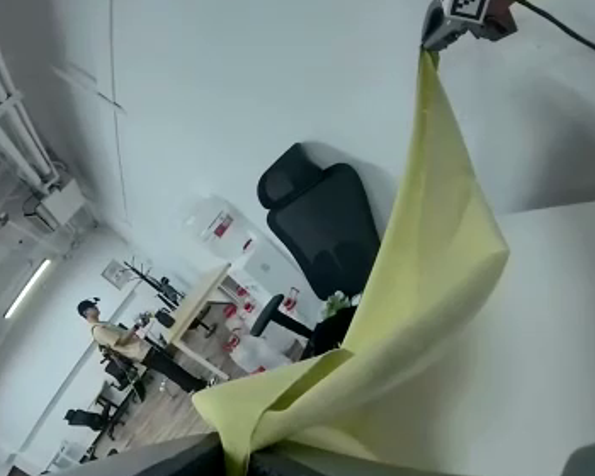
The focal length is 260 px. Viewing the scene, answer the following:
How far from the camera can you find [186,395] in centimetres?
255.4

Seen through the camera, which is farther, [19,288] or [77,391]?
[77,391]

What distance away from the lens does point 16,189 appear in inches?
75.12

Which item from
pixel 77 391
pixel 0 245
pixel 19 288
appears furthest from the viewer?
pixel 77 391

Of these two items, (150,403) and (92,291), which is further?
(92,291)

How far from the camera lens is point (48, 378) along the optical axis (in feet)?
9.290

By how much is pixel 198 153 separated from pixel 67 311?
15.236 feet

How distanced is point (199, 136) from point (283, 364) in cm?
163.1

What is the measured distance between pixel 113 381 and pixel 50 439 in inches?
76.30

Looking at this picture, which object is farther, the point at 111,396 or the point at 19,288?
the point at 111,396

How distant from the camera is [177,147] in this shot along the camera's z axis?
4.851 ft

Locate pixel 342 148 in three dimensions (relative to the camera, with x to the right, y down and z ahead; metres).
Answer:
(0.173, -0.334, 1.009)

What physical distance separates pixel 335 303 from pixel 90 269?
5.014m

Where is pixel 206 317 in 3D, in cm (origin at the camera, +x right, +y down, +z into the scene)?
(-159.7, 138.8, 421.2)

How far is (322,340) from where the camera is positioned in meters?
1.105

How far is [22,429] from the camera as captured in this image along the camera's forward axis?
2120mm

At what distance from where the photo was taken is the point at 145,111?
4.364 feet

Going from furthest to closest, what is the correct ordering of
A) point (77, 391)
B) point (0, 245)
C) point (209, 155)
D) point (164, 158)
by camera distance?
point (77, 391) → point (0, 245) → point (164, 158) → point (209, 155)

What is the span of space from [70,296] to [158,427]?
3.298 metres

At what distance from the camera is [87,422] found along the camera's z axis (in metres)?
2.840

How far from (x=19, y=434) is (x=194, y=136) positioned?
6.341 metres

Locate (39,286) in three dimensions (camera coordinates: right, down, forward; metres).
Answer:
(-4.883, 0.638, 3.294)

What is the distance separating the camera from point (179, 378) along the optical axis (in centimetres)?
227.1
